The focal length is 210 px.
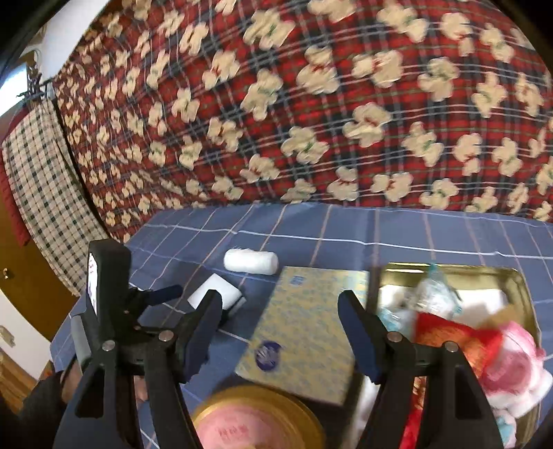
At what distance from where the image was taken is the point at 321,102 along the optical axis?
264 millimetres

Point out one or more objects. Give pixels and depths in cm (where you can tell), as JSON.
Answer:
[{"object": "red pouch", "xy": [446, 338]}, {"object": "yellow-blue tissue pack", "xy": [308, 328], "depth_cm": 16.5}, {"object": "block", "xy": [215, 282], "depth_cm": 26.9}, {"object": "gold tin", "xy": [522, 287]}]

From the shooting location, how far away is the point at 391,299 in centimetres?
19.7

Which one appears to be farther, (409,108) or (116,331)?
(409,108)

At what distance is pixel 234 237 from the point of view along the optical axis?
388 millimetres

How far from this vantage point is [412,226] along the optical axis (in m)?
0.30

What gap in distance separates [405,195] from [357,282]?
0.798 feet

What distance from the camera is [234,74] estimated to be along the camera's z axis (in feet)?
0.84

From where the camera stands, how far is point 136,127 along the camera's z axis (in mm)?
383

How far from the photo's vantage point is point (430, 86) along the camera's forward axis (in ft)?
0.61

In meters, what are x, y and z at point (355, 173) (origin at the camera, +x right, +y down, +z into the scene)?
(0.132, -0.111, 0.337)

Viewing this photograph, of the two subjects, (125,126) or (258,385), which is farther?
(125,126)

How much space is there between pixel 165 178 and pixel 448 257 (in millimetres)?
625

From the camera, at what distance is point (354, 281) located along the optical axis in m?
0.19

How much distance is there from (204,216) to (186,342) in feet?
1.49

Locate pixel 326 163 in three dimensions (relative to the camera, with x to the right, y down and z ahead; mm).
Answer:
(81, -126, 339)

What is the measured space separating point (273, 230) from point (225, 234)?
0.321ft

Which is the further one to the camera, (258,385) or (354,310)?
(258,385)
